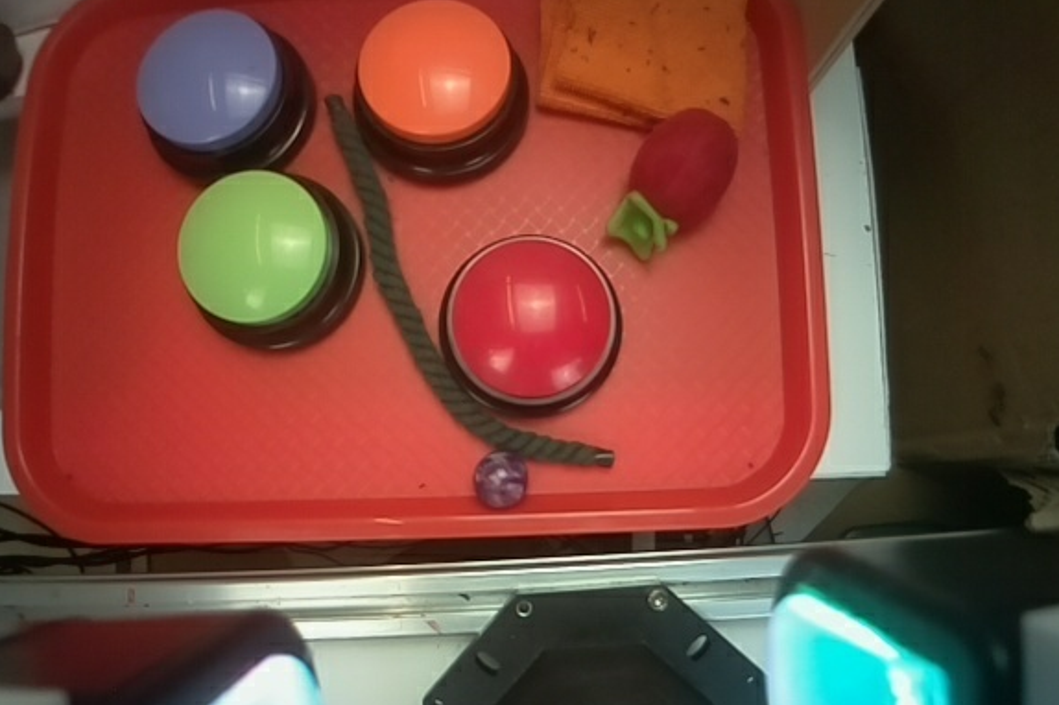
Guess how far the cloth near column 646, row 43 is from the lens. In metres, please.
0.297m.
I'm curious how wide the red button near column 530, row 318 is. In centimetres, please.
7.9cm.
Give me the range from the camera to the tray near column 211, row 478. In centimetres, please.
29.1cm.
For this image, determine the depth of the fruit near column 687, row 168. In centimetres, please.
26.9cm.
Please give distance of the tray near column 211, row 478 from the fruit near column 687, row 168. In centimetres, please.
26.8cm.
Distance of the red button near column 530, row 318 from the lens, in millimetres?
267mm.
